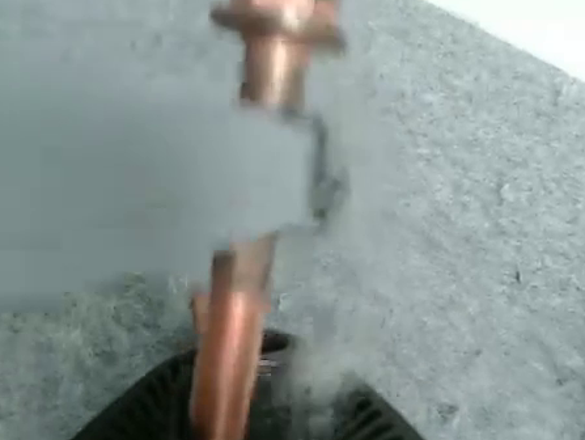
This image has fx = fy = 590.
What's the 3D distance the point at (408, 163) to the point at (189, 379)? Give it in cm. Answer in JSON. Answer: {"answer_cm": 22.6}
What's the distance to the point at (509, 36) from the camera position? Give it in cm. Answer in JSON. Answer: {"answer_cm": 44.0}
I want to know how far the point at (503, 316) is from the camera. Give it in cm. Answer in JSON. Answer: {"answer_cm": 25.1}
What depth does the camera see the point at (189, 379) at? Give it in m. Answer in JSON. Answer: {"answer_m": 0.112}
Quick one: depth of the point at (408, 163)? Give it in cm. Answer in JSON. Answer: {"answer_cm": 31.5}
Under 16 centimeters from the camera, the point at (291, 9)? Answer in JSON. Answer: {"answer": true}
